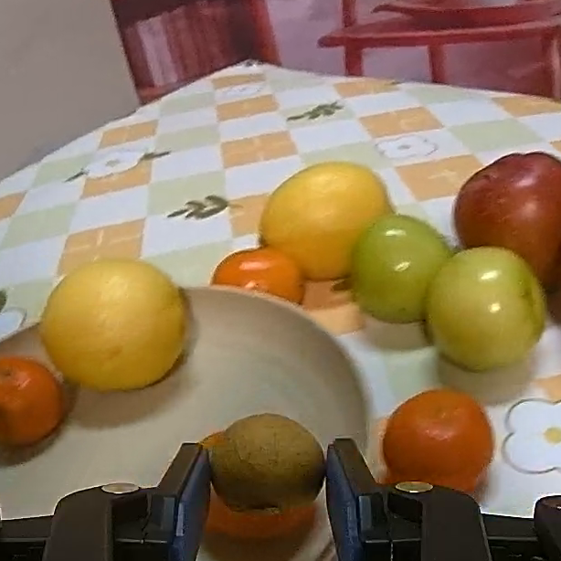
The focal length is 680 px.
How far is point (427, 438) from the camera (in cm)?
20.2
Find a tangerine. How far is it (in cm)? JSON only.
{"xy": [16, 399], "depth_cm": 25.5}
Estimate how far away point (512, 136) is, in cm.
44.7
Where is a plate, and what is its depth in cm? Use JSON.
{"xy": [255, 354], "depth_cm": 28.2}
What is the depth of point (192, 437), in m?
0.26
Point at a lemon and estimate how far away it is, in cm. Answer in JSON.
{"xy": [322, 209], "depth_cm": 30.8}
